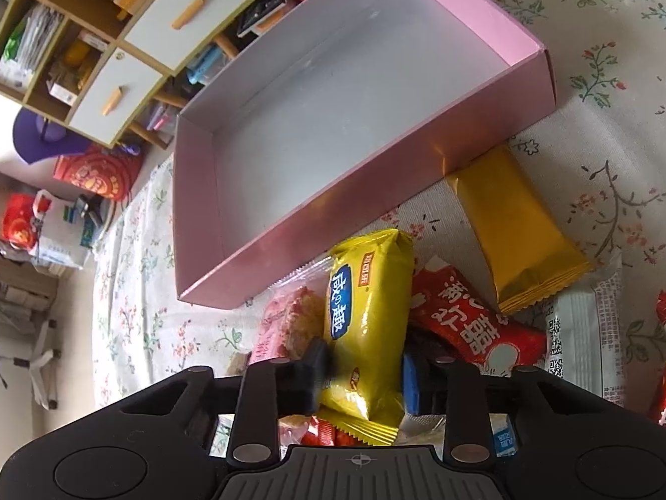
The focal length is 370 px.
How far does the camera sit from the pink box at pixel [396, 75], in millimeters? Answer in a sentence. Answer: The pink box at pixel [396, 75] has a depth from the camera of 231 mm.
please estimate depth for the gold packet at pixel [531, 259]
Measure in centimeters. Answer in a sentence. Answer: Relative to the camera, the gold packet at pixel [531, 259] sits at a depth of 13.4 cm.
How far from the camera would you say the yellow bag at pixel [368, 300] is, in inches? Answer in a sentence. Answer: Along the camera's viewing axis, the yellow bag at pixel [368, 300] is 4.8 in out.
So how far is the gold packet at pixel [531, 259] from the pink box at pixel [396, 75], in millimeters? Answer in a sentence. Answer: The Euclidean distance from the gold packet at pixel [531, 259] to the pink box at pixel [396, 75] measures 162 mm.
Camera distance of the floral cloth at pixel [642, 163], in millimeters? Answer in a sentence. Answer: From the viewpoint of this photo, the floral cloth at pixel [642, 163] is 135 mm away.
